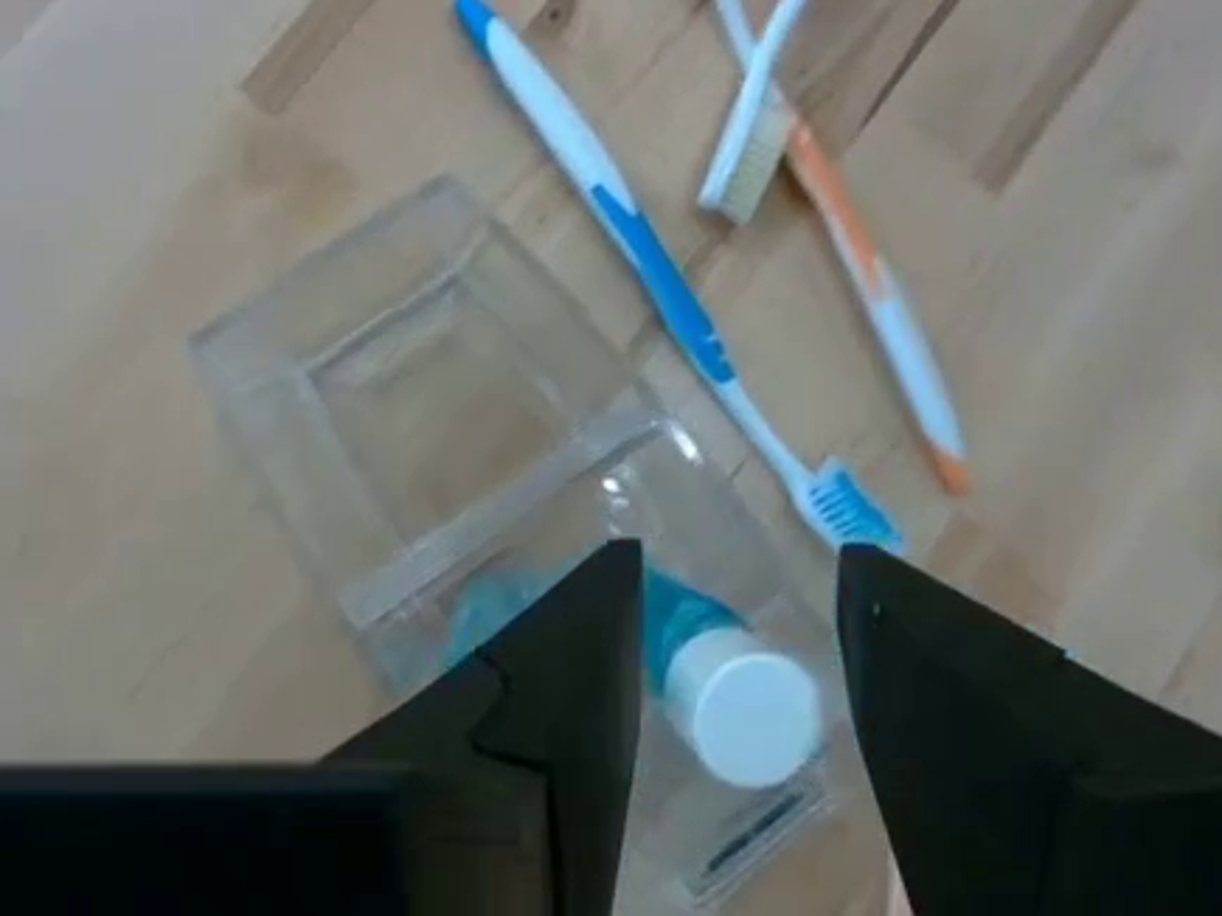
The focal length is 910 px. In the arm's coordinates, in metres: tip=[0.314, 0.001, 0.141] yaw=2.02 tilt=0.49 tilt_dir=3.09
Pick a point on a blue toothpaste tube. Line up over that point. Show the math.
Blue toothpaste tube: pixel (743, 701)
Where the gripper would land: (576, 529)
Gap right in the image ≈ 0.014 m
Gap up in the image ≈ -0.024 m
Image right, in the arm's axes = (cos(yaw), sin(yaw)) = (cos(2.02), sin(2.02)) = (-0.434, 0.901)
Image up, in the arm's axes = (-sin(yaw), cos(yaw)) = (-0.901, -0.434)
Move = gap right · image right + gap up · image up = 0.014 · (-0.434, 0.901) + (-0.024) · (-0.901, -0.434) = (0.016, 0.023) m
Goal = tip + move = (0.314, 0.001) + (0.016, 0.023) = (0.330, 0.024) m
Distance to move = √(0.016² + 0.023²) = 0.028 m
Lined up before the move (within 0.02 m)? 0.028 ≥ 0.02, so no
